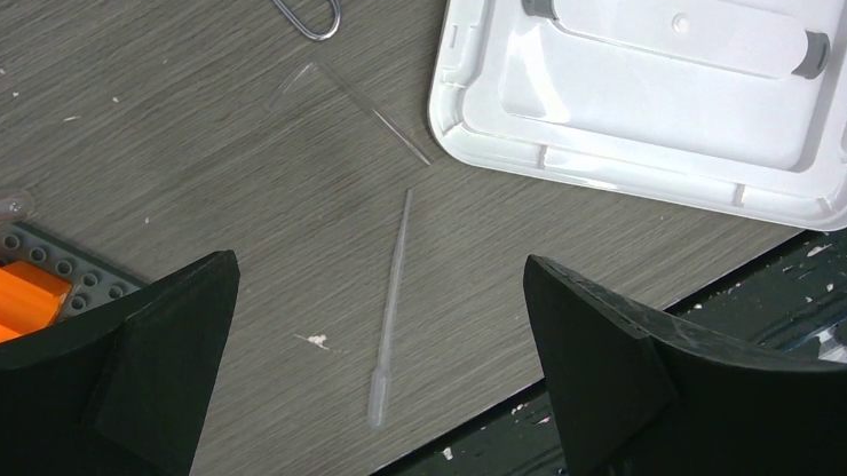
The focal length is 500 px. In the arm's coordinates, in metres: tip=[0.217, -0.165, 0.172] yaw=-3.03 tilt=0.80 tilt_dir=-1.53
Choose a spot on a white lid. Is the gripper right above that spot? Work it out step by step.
White lid: pixel (628, 87)
Going straight down, the gripper lands at: (363, 213)
Gap right in the picture ≈ 0.165 m
Gap up in the picture ≈ 0.078 m
Picture right, in the arm's axes = (cos(yaw), sin(yaw)) = (cos(-3.03), sin(-3.03)) = (-0.994, -0.111)
Picture up, in the arm's axes = (-sin(yaw), cos(yaw)) = (0.111, -0.994)
Move = gap right × picture right + gap up × picture up = 0.165 × (-0.994, -0.111) + 0.078 × (0.111, -0.994) = (-0.155, -0.096) m
Target = tip + move = (0.217, -0.165) + (-0.155, -0.096) = (0.062, -0.261) m
Distance to move = √((-0.155)² + (-0.096)²) = 0.182 m
Lined up (within 0.02 m)? 0.182 ≥ 0.02, so no
